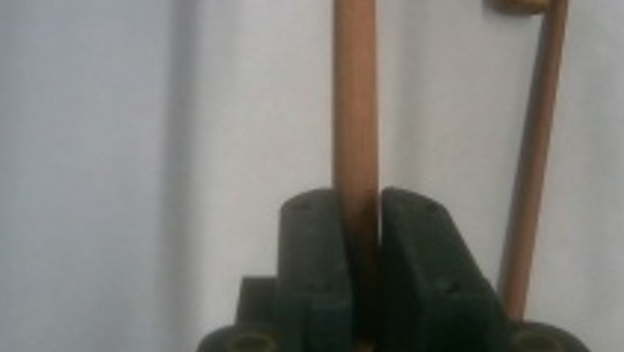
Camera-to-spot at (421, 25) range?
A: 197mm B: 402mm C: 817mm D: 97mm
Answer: A
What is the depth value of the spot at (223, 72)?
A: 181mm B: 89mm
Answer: A
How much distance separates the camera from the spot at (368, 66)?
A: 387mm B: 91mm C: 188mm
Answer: B
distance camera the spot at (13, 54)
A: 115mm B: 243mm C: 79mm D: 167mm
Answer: D
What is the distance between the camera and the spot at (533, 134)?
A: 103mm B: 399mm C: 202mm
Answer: C
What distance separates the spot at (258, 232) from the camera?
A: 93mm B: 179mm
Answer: B
